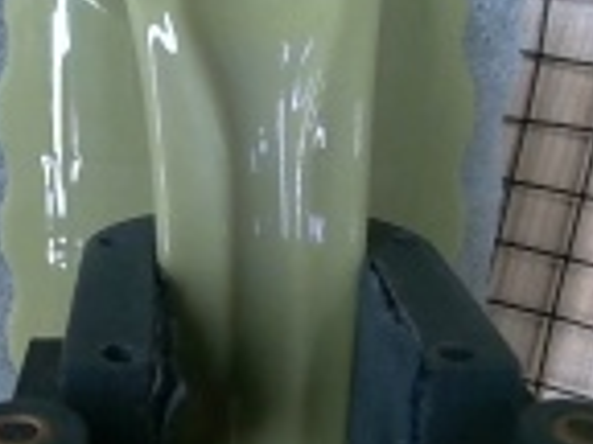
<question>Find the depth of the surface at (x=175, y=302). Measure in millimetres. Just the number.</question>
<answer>93</answer>
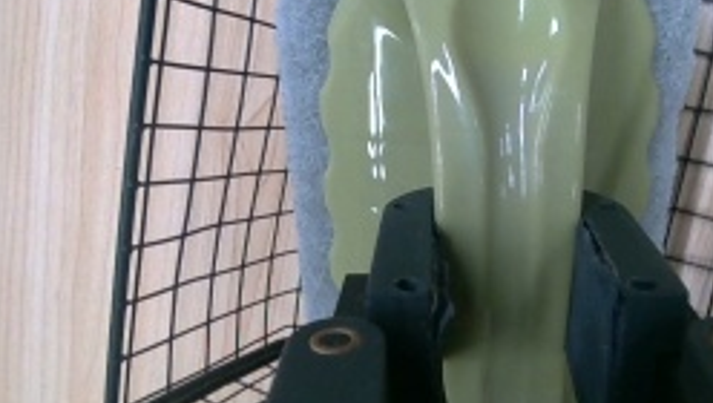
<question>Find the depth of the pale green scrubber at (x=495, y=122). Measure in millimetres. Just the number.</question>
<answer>89</answer>
